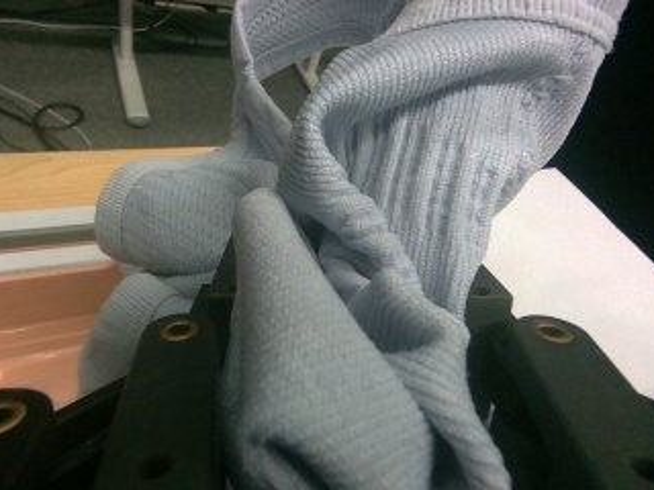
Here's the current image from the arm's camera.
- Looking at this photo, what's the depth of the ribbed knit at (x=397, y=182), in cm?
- about 8.8cm
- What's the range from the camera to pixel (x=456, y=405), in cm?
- about 6.5cm
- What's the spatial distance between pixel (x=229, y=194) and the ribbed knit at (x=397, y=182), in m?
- about 0.060m
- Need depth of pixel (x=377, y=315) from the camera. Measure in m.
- about 0.078m
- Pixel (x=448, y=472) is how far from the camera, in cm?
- about 6.3cm
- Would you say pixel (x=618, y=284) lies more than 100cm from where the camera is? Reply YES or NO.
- NO
